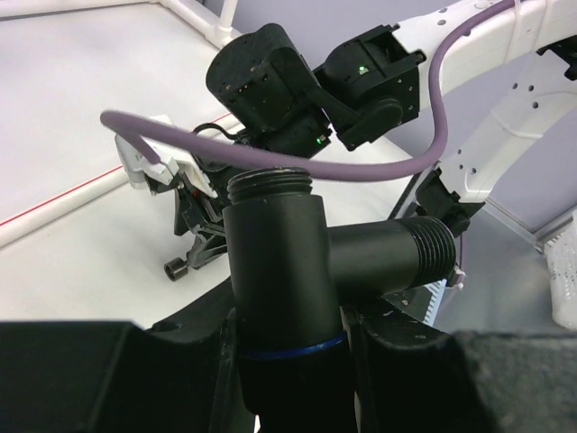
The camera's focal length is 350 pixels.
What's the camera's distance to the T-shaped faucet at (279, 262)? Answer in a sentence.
The estimated depth of the T-shaped faucet at (279, 262) from the camera is 0.077 meters.
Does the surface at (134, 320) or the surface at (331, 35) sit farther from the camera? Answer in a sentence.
Of the surface at (134, 320) and the surface at (331, 35), the one with the larger depth is the surface at (331, 35).
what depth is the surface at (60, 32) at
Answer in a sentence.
The camera is separated from the surface at (60, 32) by 0.612 meters.
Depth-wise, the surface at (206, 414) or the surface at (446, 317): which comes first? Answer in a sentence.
The surface at (206, 414) and the surface at (446, 317) differ in depth, and the closer of them is the surface at (206, 414).
